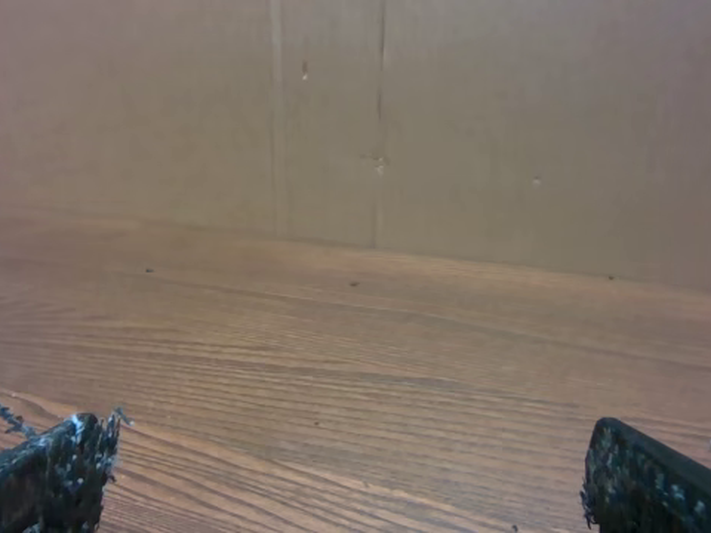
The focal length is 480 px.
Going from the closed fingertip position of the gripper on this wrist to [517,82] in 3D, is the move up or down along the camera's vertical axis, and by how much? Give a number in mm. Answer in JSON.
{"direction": "up", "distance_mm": 241}

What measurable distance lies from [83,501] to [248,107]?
61.8 centimetres

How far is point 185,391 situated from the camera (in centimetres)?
39.4

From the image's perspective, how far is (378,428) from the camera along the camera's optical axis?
356 mm

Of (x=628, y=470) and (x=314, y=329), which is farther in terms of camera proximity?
(x=314, y=329)

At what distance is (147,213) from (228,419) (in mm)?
500

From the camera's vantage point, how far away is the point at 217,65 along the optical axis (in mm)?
632

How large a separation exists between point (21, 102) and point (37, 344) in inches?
19.64

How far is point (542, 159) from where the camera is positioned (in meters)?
0.560

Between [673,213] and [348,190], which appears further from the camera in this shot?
[348,190]

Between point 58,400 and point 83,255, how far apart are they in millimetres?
312

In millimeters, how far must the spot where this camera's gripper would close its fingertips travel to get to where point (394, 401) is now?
299

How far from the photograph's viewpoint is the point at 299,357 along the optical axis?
436mm

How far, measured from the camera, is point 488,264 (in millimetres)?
618

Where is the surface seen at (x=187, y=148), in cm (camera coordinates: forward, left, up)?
(69.3, 24.3, 17.0)

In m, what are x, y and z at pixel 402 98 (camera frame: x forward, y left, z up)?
(0.580, -0.056, 0.203)

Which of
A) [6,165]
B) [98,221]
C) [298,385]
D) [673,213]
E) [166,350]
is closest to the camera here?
[298,385]

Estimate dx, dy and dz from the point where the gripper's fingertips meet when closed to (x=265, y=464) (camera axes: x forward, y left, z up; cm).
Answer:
(23.1, 6.1, -10.0)

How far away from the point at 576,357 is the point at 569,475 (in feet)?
0.477

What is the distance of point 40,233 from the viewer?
2.340ft

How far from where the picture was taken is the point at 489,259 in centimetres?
62.6

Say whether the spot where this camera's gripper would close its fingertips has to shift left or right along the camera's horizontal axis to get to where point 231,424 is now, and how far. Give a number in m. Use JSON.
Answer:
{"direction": "left", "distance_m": 0.093}

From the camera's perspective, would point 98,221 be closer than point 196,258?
No

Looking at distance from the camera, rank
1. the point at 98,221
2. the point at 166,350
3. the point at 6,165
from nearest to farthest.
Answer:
the point at 166,350, the point at 98,221, the point at 6,165

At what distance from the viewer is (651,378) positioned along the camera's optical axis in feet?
1.341

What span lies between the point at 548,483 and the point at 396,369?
0.150m

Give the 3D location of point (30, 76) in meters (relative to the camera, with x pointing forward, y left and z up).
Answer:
(0.724, 0.496, 0.290)
